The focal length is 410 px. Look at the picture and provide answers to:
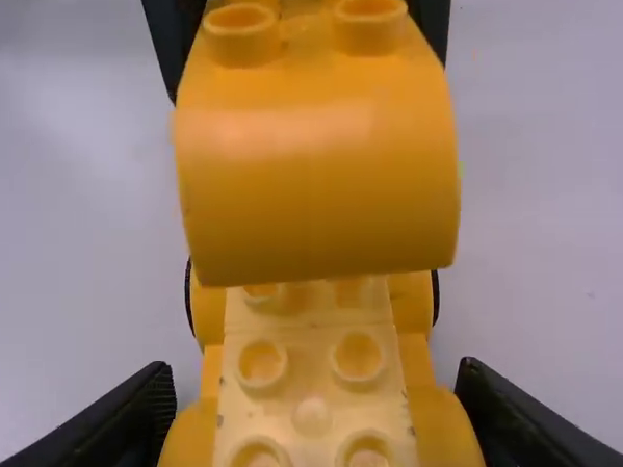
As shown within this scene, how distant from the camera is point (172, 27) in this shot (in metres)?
0.059

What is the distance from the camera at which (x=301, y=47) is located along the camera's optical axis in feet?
0.170

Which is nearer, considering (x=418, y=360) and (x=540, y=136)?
(x=418, y=360)

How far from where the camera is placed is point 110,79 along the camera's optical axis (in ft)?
0.711

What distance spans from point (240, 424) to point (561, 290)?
102 mm

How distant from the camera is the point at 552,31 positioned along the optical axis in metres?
0.215

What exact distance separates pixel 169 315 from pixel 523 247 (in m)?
0.113

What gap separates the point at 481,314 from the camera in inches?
4.58

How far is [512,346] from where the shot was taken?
11.0cm

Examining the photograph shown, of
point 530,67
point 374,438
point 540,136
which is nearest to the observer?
point 374,438

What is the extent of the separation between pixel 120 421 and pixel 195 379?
0.134 feet

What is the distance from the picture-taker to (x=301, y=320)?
0.073 m

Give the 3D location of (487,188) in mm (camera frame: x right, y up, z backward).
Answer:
(63, 16, -147)

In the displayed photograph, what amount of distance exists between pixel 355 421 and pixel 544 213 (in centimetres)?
11.0

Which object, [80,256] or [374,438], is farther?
[80,256]

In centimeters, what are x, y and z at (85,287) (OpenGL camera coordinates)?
(-7.4, -1.8, -13.3)

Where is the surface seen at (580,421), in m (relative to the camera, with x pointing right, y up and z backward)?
(0.065, -0.045, -0.097)

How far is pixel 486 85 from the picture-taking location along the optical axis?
187 millimetres

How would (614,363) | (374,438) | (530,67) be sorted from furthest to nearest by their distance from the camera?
(530,67) → (614,363) → (374,438)

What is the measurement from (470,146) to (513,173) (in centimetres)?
2.0

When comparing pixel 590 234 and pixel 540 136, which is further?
pixel 540 136

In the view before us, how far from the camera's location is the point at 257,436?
6.1cm

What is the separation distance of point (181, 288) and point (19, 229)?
0.244ft
